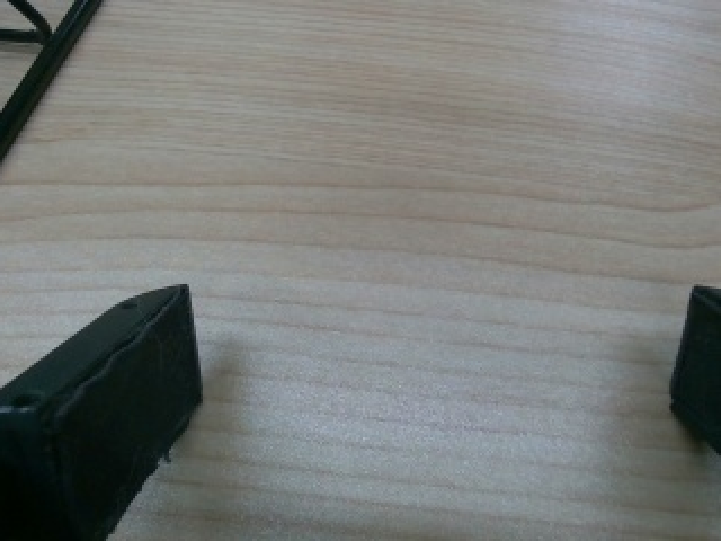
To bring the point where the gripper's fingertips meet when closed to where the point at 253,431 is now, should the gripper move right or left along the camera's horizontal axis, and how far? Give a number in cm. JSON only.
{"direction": "left", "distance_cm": 3.6}

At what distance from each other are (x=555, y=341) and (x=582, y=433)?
1.8 cm

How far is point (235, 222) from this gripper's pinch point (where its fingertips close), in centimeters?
4.8

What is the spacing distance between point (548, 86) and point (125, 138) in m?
0.11

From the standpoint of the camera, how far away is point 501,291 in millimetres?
104

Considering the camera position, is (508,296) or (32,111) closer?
(508,296)

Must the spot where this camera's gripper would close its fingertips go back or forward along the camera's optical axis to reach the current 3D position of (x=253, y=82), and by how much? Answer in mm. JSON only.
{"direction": "forward", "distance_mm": 23}

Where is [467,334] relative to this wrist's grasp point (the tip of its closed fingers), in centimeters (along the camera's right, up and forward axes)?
(0.6, -0.7, -1.2)

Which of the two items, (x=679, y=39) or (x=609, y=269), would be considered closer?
(x=609, y=269)

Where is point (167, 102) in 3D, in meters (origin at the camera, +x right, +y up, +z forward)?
(-0.051, 0.045, 0.133)

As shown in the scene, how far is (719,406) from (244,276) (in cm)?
9.0

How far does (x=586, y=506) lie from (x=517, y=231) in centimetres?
5.7

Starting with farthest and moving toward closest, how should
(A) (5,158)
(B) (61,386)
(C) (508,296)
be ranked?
(A) (5,158) > (C) (508,296) > (B) (61,386)

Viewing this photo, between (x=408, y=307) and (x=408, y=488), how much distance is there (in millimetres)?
35

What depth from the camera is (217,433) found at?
0.309 ft

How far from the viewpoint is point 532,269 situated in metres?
0.11

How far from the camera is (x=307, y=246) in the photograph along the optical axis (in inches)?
4.37

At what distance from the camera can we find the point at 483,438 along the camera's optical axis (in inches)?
3.57

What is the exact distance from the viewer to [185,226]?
11.5cm

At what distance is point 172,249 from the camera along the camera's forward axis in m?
0.11

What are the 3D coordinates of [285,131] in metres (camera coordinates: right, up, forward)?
(-0.019, 0.035, 0.126)

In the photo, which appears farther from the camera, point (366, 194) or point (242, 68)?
point (242, 68)

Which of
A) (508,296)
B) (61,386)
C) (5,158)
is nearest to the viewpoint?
(61,386)

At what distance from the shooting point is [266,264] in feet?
0.36

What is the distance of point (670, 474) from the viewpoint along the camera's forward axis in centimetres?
8.6

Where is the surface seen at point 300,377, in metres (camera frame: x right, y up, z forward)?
(-0.012, -0.021, 0.098)

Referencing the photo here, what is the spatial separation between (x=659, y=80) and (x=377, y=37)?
0.08 m
